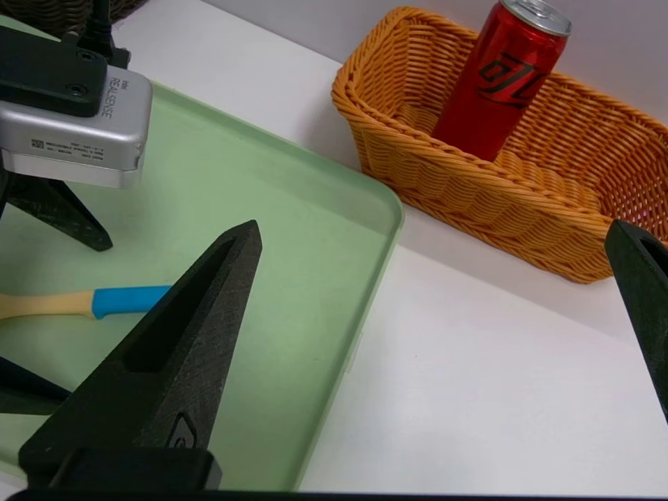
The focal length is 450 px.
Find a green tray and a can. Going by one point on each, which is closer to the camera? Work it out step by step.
Green tray: at (229, 175), depth ~ 34.3 cm
Can: at (520, 44), depth ~ 28.7 cm
Compare the depths: 28.7 < 34.3
Closer to the camera: can
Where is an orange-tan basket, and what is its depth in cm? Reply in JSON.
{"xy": [588, 168], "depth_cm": 45.3}
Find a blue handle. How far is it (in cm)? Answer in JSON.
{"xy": [117, 301], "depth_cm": 24.6}
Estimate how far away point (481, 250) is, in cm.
37.9
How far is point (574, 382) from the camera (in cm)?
32.4
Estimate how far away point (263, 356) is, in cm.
26.7
